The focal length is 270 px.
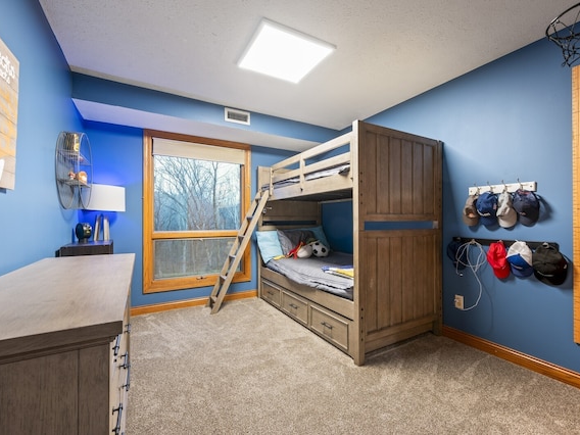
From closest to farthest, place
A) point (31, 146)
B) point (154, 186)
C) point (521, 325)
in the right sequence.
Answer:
point (31, 146)
point (521, 325)
point (154, 186)

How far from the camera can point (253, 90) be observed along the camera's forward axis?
2890 mm

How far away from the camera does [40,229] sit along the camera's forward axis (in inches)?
73.9

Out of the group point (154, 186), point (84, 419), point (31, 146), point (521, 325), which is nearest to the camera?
point (84, 419)

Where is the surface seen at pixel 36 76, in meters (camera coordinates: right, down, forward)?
(-1.59, -0.89, 1.78)

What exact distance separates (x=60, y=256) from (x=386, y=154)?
2646 mm

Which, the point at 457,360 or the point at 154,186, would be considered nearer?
the point at 457,360

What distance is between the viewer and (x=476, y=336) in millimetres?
2299

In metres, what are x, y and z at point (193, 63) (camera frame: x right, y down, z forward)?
(-0.85, -1.37, 2.44)

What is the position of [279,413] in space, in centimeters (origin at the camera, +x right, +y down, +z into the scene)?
(-6, 114, 158)

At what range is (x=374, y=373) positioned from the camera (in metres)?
1.96

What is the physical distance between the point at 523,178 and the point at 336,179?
1463 mm

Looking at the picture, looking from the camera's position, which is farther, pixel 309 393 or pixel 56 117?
pixel 56 117

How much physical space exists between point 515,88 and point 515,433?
2381 mm

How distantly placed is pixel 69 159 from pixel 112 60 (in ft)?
3.07

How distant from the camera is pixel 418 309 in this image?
2.47 m

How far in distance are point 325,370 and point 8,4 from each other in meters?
2.85

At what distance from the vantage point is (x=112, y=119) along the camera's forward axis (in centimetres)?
311

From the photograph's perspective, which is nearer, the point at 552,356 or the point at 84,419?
the point at 84,419

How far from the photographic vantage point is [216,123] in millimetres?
3220

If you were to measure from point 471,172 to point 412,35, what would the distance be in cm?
127

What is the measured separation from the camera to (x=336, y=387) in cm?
180

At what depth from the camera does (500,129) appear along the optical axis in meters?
2.19
